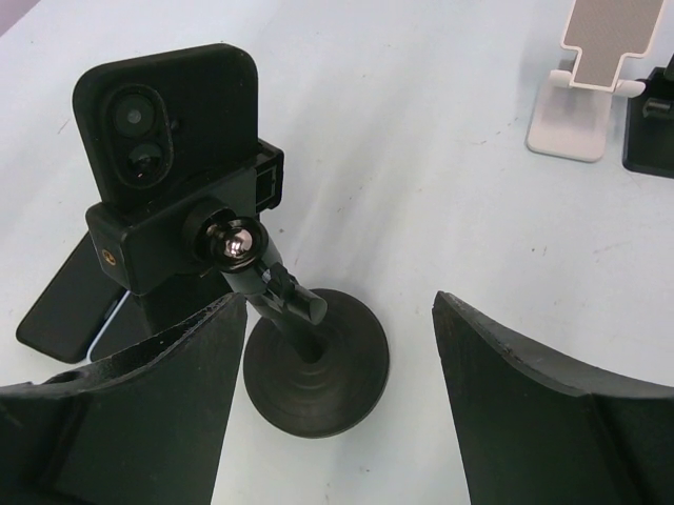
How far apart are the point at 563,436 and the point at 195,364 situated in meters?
0.079

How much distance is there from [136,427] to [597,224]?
0.375 metres

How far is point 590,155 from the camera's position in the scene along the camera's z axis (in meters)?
0.372

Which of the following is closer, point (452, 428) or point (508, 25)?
point (452, 428)

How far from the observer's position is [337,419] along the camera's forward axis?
0.294 meters

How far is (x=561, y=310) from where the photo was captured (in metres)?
0.315

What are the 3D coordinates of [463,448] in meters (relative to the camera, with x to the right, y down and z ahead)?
(0.034, 0.054, 0.115)

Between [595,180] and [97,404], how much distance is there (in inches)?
16.21

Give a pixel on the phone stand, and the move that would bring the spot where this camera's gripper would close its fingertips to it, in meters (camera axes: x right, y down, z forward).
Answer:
(317, 363), offset (-0.017, 0.066, 0.166)

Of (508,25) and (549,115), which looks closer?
(549,115)

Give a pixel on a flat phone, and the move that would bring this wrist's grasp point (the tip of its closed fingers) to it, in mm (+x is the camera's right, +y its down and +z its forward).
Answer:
(58,305), offset (-255, 28, 218)

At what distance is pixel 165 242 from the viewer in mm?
166

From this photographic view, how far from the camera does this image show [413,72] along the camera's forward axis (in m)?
0.463

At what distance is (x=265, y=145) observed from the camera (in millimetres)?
208

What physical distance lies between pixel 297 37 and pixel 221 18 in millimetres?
130

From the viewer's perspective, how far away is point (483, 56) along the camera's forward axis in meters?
0.460

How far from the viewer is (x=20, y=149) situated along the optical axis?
493 mm

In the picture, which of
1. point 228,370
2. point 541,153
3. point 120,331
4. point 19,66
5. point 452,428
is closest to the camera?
point 228,370

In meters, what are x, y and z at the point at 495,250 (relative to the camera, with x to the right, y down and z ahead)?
(0.129, -0.004, 0.346)

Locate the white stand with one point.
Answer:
[590,88]
